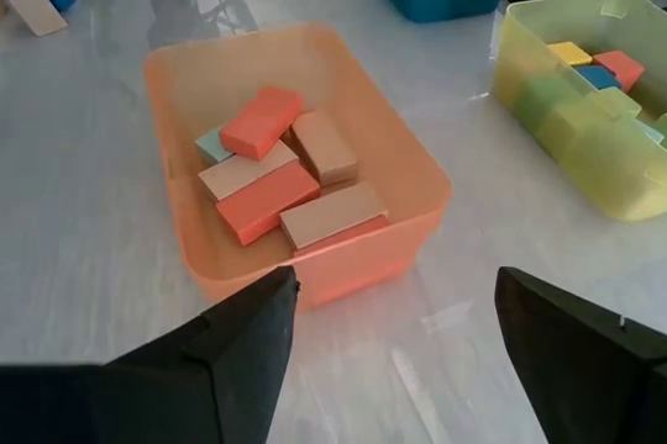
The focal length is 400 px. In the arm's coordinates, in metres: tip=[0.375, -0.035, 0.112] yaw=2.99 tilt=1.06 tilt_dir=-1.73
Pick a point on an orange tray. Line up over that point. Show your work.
Orange tray: pixel (184, 234)
Spot straight below the gripper: (374, 408)
Error right in the image ≈ -0.084 m
Error up in the image ≈ 0.052 m
Image right, in the arm's axes = (cos(yaw), sin(yaw)) = (cos(2.99), sin(2.99)) = (-0.989, 0.151)
Image up, in the arm's axes = (-sin(yaw), cos(yaw)) = (-0.151, -0.989)
Move = error right · image right + error up · image up = -0.084 · (-0.989, 0.151) + 0.052 · (-0.151, -0.989) = (0.075, -0.064) m
Goal = tip + move = (0.375, -0.035) + (0.075, -0.064) = (0.450, -0.099) m
Distance to move = √(0.075² + (-0.064)²) = 0.099 m
Lined up already (within 0.02 m)? 0.099 ≥ 0.02, so no
